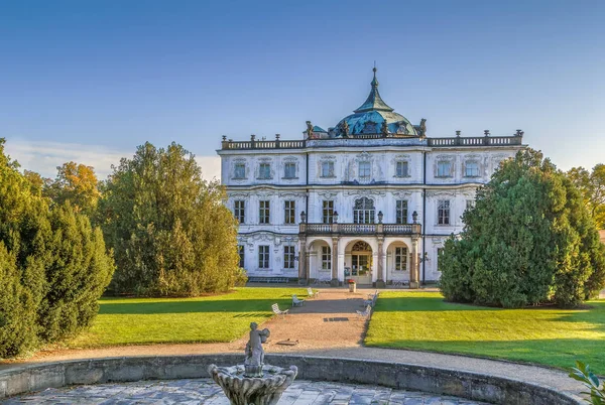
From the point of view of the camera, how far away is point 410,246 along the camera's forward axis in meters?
43.5

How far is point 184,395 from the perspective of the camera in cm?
1366

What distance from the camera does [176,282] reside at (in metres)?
33.6

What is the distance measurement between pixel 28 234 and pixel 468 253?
2148cm

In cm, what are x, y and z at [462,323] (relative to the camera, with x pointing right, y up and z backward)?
(631, -480, -2347)

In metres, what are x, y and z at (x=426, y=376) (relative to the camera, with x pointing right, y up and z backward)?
(2.93, -4.13, -14.11)

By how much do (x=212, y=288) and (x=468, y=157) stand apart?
73.3 ft

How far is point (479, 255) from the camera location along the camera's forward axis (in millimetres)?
30875

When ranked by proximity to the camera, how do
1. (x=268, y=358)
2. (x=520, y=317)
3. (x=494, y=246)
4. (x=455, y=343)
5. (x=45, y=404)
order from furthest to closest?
(x=494, y=246) → (x=520, y=317) → (x=455, y=343) → (x=268, y=358) → (x=45, y=404)

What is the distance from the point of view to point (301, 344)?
761 inches

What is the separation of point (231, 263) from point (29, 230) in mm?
19659

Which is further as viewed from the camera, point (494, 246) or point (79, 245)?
point (494, 246)

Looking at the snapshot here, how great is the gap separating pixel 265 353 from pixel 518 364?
6.74 m

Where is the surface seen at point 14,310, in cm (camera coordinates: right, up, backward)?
(-760, -286, -1568)

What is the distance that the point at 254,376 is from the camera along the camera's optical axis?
11211mm

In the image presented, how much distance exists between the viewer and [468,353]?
16875 mm

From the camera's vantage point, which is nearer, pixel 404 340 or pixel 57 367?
pixel 57 367

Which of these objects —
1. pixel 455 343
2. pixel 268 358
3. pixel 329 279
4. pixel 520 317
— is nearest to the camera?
pixel 268 358

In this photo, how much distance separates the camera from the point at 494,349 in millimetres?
17781

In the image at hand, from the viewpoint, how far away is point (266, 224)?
158 feet

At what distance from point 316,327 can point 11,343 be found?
36.3ft

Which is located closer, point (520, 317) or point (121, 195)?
point (520, 317)

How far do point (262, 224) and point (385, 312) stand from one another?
22.7 m
